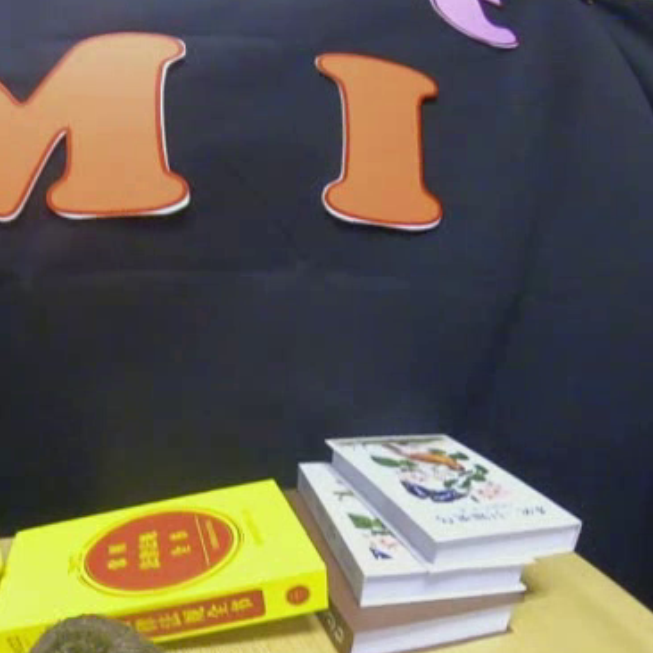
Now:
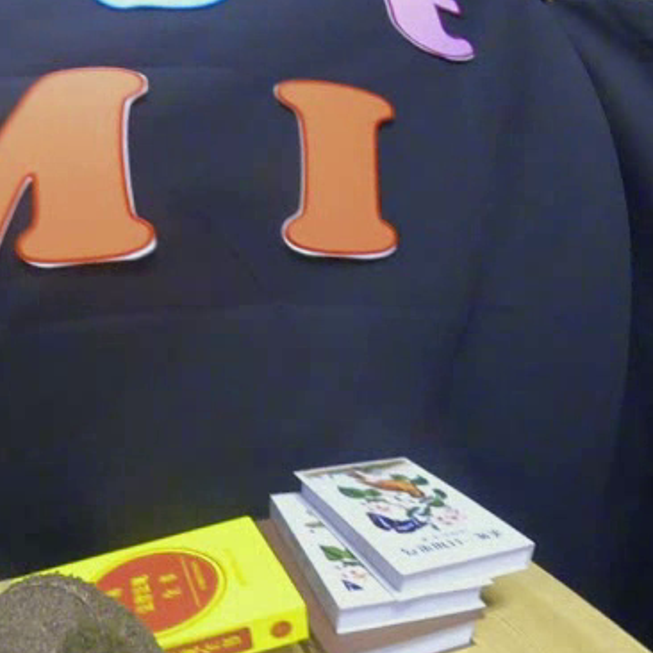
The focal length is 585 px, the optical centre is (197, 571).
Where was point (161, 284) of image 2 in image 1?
[193, 242]
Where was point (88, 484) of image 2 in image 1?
[107, 444]
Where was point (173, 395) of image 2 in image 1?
[203, 355]
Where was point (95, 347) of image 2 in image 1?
[123, 301]
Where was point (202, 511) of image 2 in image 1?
[223, 472]
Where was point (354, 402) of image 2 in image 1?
[393, 375]
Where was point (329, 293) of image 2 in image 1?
[368, 262]
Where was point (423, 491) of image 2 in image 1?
[463, 466]
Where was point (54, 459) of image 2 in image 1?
[73, 416]
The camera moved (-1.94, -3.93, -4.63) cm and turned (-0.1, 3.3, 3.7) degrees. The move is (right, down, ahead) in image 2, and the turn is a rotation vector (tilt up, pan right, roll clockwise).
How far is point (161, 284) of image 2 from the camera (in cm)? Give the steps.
Same point in image 1: (193, 242)
Lens distortion: too large to triangulate
Estimated depth: about 58.4 cm
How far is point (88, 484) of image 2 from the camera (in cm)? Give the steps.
Same point in image 1: (107, 444)
Lens distortion: too large to triangulate
Estimated depth: about 70.3 cm
